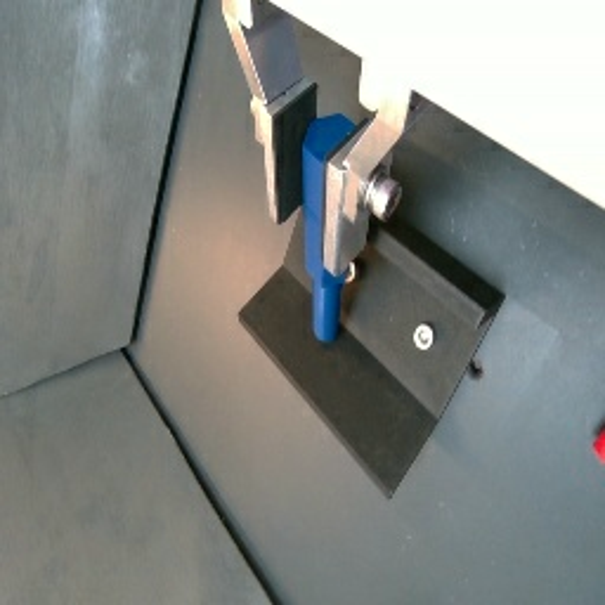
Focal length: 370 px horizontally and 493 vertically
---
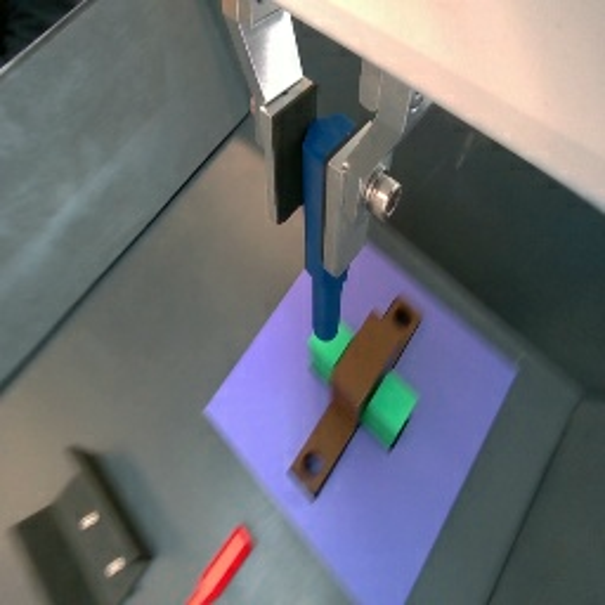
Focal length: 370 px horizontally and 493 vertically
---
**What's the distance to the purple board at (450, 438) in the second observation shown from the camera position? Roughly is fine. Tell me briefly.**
Looks like 36 cm.

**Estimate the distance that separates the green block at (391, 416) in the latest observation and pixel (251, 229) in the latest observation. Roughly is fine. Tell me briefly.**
Approximately 29 cm.

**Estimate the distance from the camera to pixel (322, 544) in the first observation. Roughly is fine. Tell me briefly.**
Pixel (322, 544) in the first observation sits about 25 cm away.

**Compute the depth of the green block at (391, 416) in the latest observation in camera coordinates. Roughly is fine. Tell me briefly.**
Approximately 32 cm.

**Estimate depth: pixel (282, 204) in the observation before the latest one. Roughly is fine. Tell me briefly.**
Somewhere near 15 cm.

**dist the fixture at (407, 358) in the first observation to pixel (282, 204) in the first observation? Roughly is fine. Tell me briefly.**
Somewhere around 10 cm.

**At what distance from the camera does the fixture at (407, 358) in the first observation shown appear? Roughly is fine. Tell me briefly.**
Looks like 20 cm.

